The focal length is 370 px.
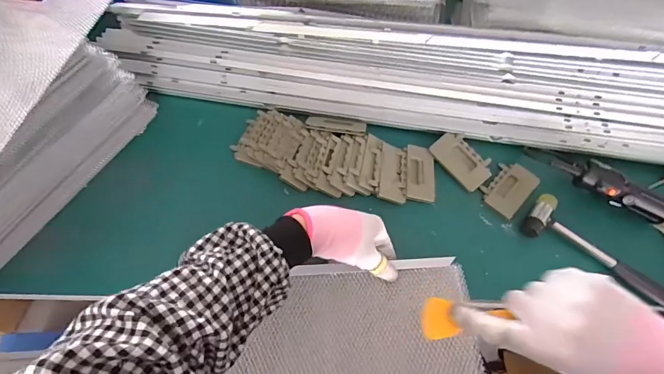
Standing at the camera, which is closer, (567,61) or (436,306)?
(436,306)

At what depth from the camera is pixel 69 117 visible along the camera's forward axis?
0.45 metres

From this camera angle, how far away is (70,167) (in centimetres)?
48.1

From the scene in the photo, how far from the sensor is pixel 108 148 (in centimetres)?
52.0

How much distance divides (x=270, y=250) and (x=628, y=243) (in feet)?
1.70

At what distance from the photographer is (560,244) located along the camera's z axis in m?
0.49

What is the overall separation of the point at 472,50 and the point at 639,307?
398 millimetres

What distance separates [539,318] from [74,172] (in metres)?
0.55

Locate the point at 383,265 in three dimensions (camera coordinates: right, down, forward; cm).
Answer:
(6.0, 9.1, 43.1)

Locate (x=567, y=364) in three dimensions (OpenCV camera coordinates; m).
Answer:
(0.179, 0.135, 0.283)

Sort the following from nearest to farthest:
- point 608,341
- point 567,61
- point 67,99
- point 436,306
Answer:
1. point 608,341
2. point 436,306
3. point 67,99
4. point 567,61

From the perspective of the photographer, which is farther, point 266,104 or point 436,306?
point 266,104

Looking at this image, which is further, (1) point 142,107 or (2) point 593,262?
(1) point 142,107

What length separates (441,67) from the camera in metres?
0.56

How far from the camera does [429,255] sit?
1.610 ft

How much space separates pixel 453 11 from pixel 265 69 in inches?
14.47

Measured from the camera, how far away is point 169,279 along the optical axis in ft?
0.96

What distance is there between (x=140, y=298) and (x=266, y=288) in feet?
0.31

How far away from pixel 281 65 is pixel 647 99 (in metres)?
0.54

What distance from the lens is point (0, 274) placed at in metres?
0.46

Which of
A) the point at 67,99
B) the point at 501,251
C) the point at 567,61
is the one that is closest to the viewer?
the point at 67,99

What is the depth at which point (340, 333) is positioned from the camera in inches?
16.68

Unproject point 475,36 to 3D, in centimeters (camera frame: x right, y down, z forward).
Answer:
(21.5, -22.6, 56.2)
